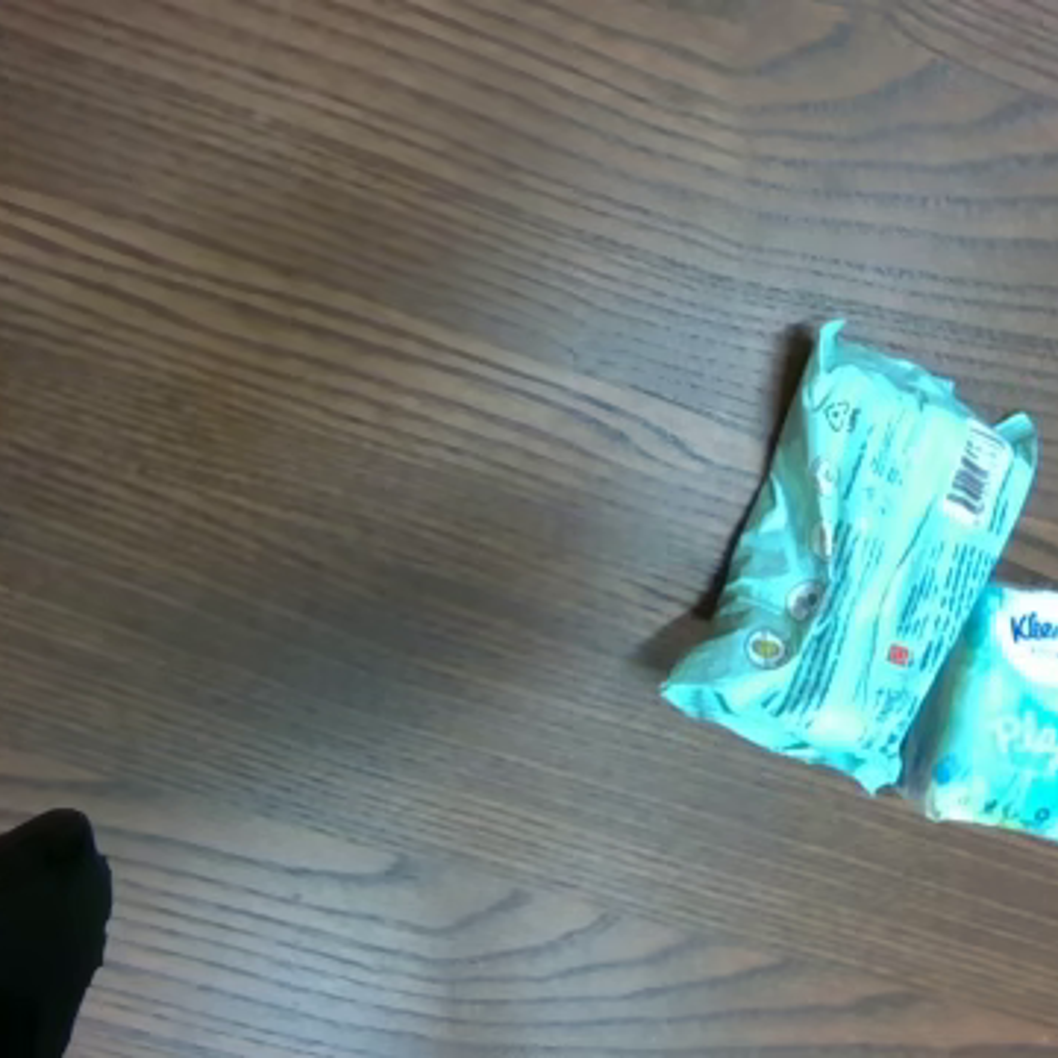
the teal packet @ x=897, y=486 aperture needed ... 69mm.
the teal packet @ x=897, y=486 longest visible dimension ... 120mm.
